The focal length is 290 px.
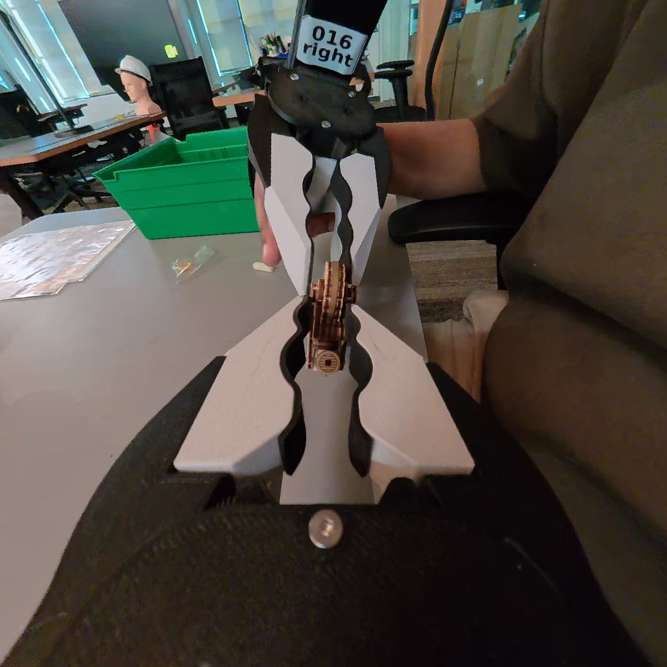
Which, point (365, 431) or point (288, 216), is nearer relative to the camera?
point (365, 431)

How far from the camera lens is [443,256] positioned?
1.615 m

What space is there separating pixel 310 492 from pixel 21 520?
0.182m

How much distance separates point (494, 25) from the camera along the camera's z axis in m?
2.981

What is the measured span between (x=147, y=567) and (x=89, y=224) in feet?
2.338

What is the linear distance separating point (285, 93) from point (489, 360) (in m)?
0.239

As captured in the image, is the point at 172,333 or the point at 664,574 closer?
the point at 664,574

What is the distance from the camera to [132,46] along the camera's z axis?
423.1 cm

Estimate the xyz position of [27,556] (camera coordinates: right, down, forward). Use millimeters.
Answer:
(-174, 127, 166)

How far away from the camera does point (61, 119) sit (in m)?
2.738

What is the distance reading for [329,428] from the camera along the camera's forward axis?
19.9 cm

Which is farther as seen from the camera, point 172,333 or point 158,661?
point 172,333

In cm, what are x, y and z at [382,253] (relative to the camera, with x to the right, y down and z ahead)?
(5.9, -9.7, 35.1)

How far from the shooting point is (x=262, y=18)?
4740 mm

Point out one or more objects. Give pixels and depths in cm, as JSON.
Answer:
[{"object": "green bin", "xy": [187, 186], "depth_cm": 38.6}]

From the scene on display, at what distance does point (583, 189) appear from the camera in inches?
6.30

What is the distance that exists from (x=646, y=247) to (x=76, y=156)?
8.878ft

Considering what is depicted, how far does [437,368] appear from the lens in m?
0.092
